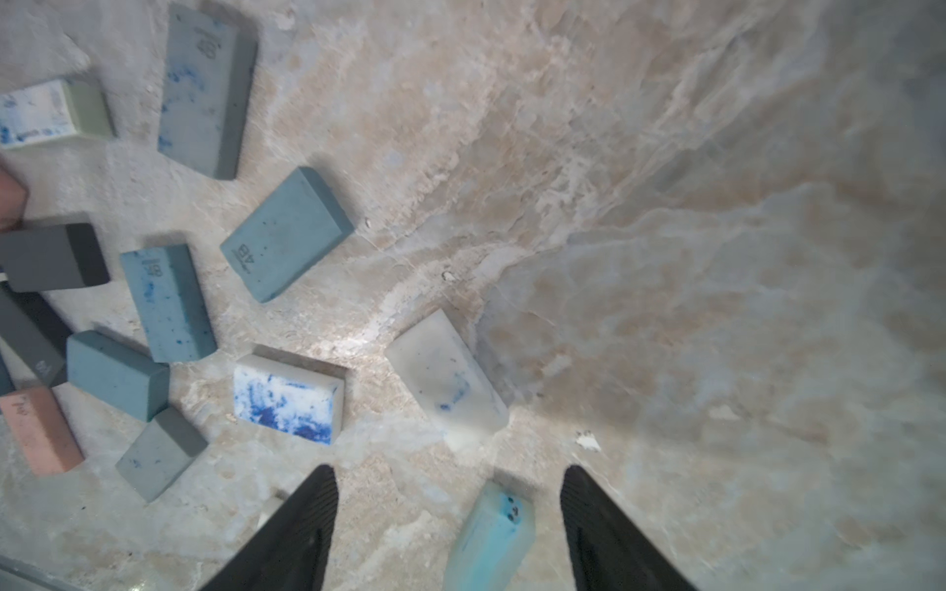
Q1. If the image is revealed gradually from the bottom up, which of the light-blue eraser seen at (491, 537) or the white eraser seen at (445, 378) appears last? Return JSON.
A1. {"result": "the white eraser"}

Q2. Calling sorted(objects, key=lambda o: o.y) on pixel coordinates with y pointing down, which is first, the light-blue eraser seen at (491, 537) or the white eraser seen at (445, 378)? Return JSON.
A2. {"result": "the white eraser"}

